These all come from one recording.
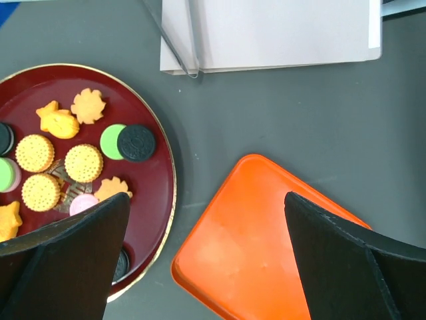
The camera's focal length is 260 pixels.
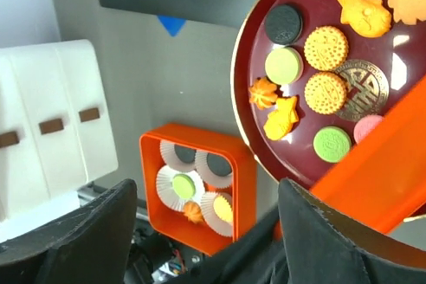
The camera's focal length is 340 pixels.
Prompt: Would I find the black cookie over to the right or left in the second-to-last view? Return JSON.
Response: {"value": "left"}

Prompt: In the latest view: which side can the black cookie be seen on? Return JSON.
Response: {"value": "right"}

